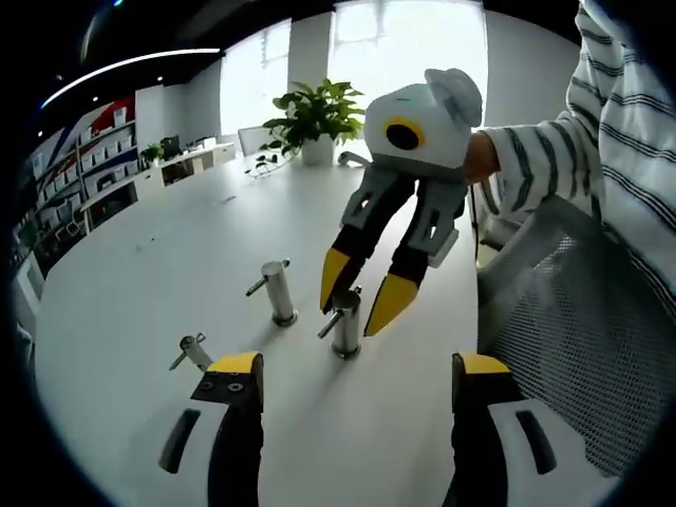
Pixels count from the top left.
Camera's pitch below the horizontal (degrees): 34
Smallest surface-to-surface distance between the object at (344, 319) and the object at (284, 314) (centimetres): 4.3
